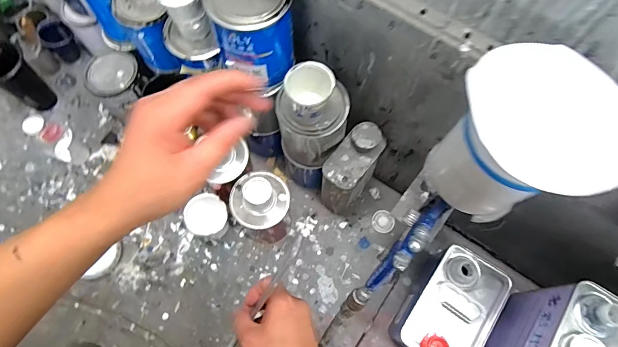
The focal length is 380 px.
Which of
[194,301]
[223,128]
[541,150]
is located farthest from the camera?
[194,301]

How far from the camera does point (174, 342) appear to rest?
0.687 metres

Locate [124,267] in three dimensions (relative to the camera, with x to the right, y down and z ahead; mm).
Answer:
(-355, 181, 737)

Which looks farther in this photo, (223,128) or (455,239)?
(455,239)

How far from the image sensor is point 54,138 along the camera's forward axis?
82.3 cm

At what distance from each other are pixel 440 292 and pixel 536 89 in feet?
1.361

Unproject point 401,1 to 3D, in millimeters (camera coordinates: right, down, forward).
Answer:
(94, -175, 390)

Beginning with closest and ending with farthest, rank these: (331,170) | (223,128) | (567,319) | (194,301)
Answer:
(223,128)
(567,319)
(331,170)
(194,301)

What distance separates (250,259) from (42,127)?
0.556 metres

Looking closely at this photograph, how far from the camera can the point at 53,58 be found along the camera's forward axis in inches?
34.36

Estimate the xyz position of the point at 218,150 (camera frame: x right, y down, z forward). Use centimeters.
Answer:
(-7.0, -1.8, 29.7)

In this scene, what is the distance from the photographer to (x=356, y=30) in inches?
18.79

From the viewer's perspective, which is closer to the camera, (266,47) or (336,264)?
(266,47)

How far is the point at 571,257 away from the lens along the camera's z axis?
0.660 m

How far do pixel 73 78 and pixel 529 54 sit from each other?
927 mm

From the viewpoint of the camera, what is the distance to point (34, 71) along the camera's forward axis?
2.797ft

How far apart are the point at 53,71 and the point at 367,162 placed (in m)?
0.770

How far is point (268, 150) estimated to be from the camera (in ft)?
2.546

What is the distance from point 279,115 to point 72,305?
53.7 centimetres

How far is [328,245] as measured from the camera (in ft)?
2.458

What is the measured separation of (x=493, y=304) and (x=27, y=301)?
588 millimetres

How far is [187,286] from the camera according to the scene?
726mm

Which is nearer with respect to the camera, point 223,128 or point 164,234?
point 223,128
